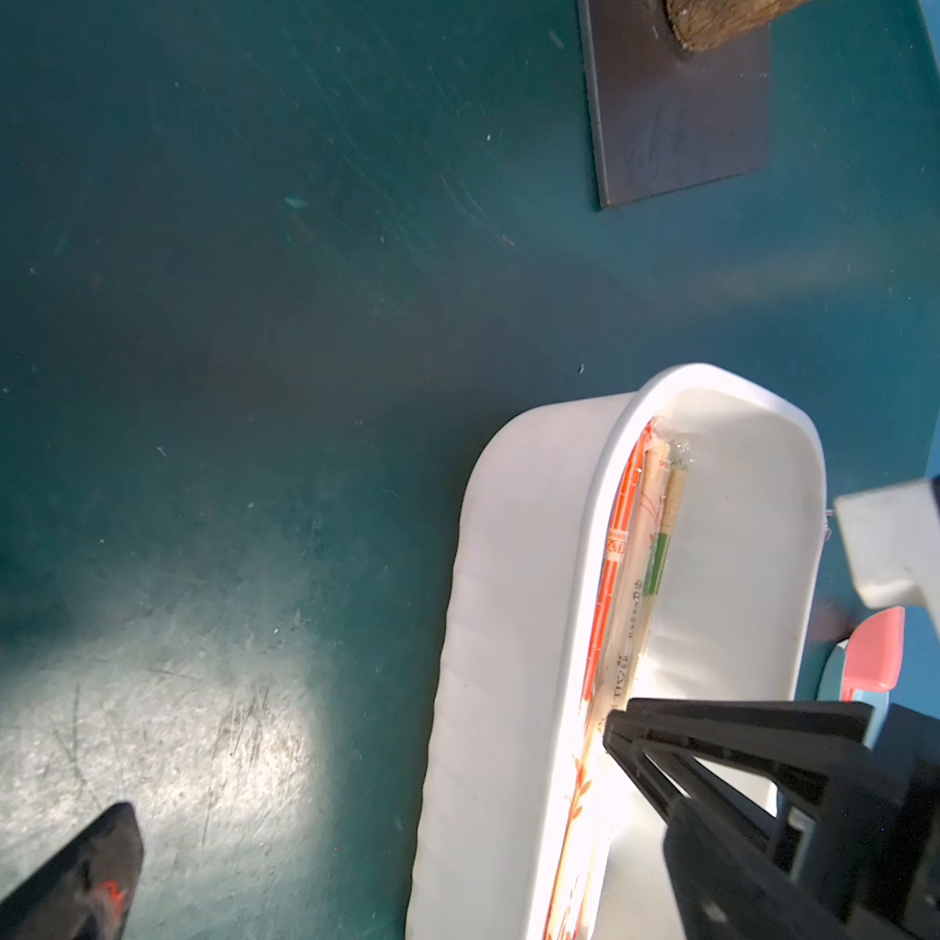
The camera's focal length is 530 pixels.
<question>Which horizontal and vertical shift centers the end effector on the metal plate at (677, 106)?</question>
<answer>right 11.3cm, up 12.3cm</answer>
<question>From the tips of the fingers, how far is it to the shallow white plastic tray at (745, 546)?</question>
<answer>20.1cm</answer>
<question>tcp to the metal plate at (677, 106) along the approach axis, how far</question>
<answer>20.0cm</answer>
